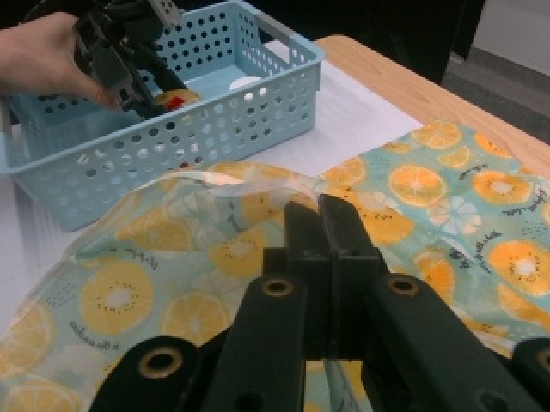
Let me check the distance from pixel (69, 158) to pixel (289, 88). Report lengths in centimeters. Leave out the unit.

19.8

Tell me if pixel (397, 340) is nearer to the camera than 10 centimetres.

Yes

Depth to pixel (69, 158), please. Report lengths in centimeters. Leave out the unit.

29.2

Tell me the distance from the viewpoint to pixel (289, 88). Report lengths in centimeters. Leave out the unit.

35.3

